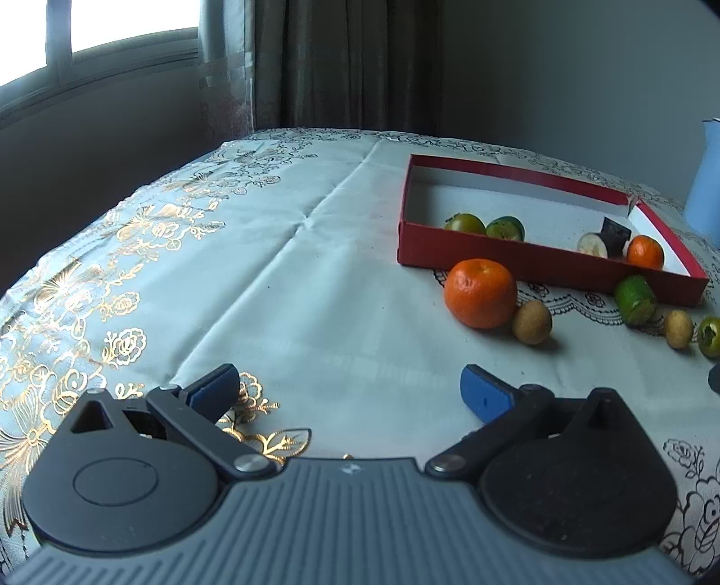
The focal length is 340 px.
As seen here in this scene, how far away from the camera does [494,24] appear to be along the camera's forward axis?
0.861 m

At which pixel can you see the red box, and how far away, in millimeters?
[531, 261], 213 millimeters

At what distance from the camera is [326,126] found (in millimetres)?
808

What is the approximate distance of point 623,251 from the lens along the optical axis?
0.234 meters

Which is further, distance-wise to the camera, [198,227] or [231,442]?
[198,227]

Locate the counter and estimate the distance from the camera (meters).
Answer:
[279, 280], 0.228 meters

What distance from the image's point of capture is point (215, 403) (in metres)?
0.113

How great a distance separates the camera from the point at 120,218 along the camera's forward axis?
322mm

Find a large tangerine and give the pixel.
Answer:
(480, 291)

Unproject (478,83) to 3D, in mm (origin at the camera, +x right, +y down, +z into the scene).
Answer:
(476, -759, 1030)

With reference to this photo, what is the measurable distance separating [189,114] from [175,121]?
40mm

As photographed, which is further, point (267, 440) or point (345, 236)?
point (345, 236)

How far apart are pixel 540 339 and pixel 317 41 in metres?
0.817

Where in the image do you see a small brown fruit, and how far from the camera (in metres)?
(531, 321), 0.170 metres

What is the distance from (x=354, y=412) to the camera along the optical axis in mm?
146

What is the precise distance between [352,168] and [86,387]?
38.3 centimetres

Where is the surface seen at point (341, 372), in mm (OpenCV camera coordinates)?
(-5, 44, 165)

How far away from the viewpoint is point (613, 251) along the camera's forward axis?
0.215 meters

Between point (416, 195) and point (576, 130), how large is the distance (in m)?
0.996

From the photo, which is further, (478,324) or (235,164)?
(235,164)

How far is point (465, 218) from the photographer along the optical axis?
231 mm
